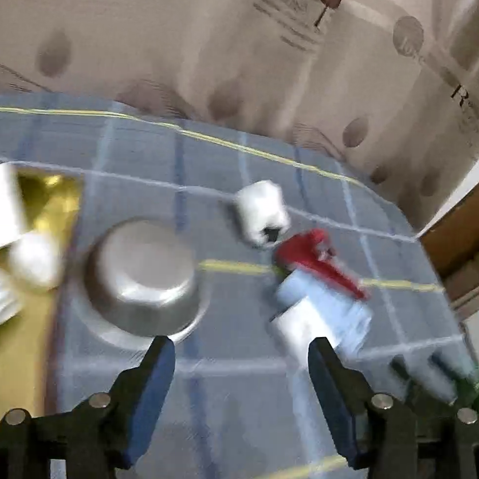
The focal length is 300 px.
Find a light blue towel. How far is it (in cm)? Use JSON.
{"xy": [348, 317], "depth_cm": 30.9}
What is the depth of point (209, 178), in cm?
39.6
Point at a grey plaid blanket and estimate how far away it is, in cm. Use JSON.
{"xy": [241, 459], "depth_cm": 20.3}
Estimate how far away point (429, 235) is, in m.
0.980
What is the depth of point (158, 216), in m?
0.324
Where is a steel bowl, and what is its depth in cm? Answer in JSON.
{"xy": [143, 277], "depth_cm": 23.0}
